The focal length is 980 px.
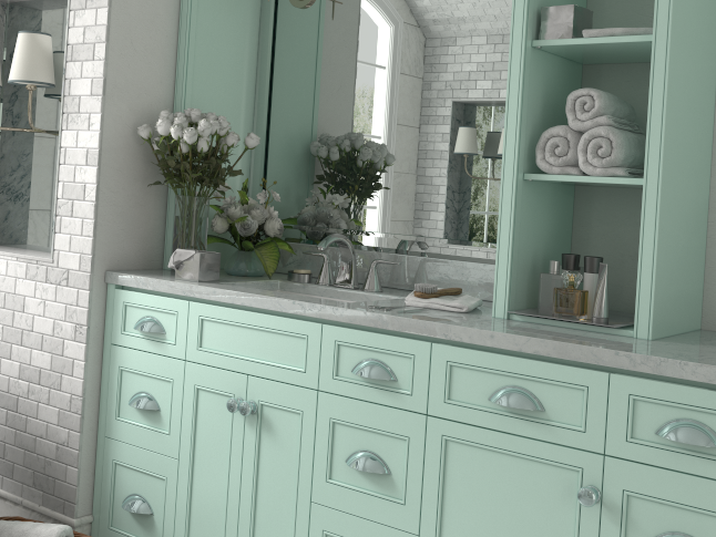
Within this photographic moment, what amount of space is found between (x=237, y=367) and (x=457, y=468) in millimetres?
872

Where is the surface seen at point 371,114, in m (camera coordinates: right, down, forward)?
(0.06, -0.61, 3.87)

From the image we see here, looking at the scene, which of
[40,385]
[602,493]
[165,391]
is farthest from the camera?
[40,385]

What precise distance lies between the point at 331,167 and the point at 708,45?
61.5 inches

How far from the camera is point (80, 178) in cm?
370

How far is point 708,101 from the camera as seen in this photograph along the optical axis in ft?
9.99

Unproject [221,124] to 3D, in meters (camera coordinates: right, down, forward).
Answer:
(-0.52, -0.54, 3.66)

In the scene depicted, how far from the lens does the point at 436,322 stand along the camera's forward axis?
9.40 ft

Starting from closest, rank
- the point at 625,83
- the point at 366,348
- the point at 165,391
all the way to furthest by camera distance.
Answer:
the point at 366,348
the point at 625,83
the point at 165,391

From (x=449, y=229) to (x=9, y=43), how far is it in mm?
2164

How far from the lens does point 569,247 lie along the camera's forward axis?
338 cm

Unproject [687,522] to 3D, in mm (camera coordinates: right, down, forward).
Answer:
(800, 613, 2477)

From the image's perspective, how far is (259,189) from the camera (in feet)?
13.8

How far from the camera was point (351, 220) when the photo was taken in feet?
12.9

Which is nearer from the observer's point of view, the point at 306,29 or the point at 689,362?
the point at 689,362

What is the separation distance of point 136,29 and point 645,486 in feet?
8.06

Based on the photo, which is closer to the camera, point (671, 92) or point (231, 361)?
point (671, 92)

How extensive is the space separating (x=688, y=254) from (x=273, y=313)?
1327 millimetres

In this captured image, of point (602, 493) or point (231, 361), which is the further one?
point (231, 361)

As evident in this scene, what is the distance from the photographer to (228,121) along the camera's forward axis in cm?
410

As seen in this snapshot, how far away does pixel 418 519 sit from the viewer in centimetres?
293

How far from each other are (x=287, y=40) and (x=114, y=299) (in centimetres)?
132

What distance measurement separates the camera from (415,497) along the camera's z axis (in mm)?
2931
